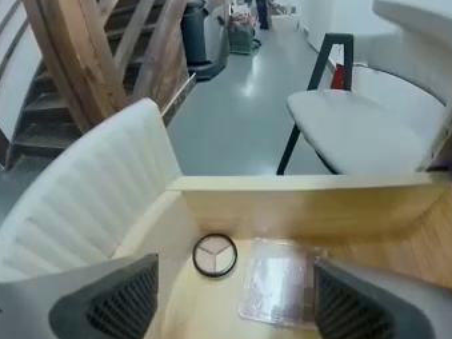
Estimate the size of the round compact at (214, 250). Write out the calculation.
Actual size ≈ 4.8 cm
Endpoints: (214, 234), (214, 278)
Size in pixels = 278 - 234 = 44 px
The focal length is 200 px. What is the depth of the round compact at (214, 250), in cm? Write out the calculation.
Distance from the camera = focal length * actual size / size in pixels = 200 * 4.8 / 44 = 21.8 cm
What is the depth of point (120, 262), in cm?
7.2
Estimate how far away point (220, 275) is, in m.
0.194
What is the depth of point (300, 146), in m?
1.140
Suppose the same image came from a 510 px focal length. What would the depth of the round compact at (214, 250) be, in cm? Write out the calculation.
Distance from the camera = focal length * actual size / size in pixels = 510 * 4.8 / 44 = 55.6 cm
